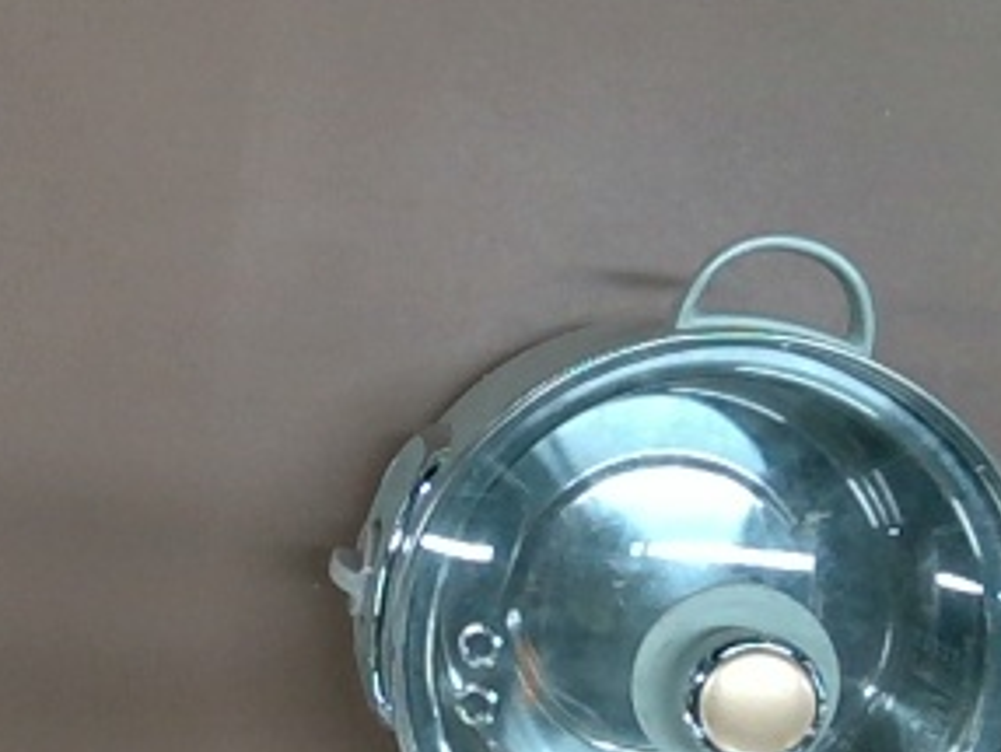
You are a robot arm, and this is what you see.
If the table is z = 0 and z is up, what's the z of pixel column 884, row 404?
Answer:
12.4 cm
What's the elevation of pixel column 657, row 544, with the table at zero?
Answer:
3.3 cm
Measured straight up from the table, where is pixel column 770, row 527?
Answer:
3.3 cm
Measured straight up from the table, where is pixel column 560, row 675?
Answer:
4.5 cm
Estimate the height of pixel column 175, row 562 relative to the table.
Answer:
0.0 cm
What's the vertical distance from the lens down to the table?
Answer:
61.3 cm
